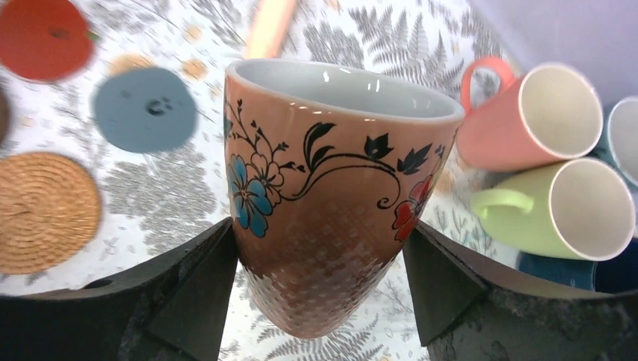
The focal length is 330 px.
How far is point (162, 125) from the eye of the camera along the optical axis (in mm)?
296

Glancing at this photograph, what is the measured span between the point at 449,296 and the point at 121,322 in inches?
3.09

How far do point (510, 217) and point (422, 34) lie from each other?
0.738 feet

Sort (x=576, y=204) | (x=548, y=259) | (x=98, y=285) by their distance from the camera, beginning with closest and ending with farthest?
(x=98, y=285), (x=576, y=204), (x=548, y=259)

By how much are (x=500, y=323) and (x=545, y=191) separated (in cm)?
23.7

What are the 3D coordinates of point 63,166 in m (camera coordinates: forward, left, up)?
(0.271, 0.218, 0.015)

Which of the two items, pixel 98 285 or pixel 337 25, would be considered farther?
pixel 337 25

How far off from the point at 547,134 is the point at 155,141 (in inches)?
14.35

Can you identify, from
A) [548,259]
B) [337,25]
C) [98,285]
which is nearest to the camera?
[98,285]

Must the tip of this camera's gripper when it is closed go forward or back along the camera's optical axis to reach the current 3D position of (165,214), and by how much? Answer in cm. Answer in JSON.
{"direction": "forward", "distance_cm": 13.7}

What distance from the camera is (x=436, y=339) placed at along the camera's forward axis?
0.100 m

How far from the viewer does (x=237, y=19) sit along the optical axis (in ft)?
1.078

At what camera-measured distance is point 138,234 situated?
0.917ft

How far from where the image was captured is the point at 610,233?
0.855ft

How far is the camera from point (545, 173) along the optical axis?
265mm

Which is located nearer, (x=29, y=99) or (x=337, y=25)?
(x=29, y=99)

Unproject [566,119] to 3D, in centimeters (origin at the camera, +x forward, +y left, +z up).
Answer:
(29.0, -22.0, 5.9)

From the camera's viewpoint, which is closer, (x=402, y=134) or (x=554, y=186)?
(x=402, y=134)

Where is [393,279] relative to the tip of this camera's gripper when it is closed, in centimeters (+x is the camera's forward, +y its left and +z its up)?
(17.1, -7.1, -7.6)

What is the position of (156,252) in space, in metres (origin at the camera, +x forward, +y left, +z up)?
(0.280, 0.144, -0.059)

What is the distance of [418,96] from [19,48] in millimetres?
347

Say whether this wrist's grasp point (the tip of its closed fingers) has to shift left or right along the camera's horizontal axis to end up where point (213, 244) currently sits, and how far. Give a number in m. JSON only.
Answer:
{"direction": "left", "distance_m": 0.036}

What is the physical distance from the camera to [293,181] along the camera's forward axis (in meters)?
0.085

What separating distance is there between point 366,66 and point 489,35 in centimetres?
17.1

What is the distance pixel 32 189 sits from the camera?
0.862 ft

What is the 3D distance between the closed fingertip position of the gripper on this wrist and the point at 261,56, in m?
0.212

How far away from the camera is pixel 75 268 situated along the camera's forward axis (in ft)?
0.871
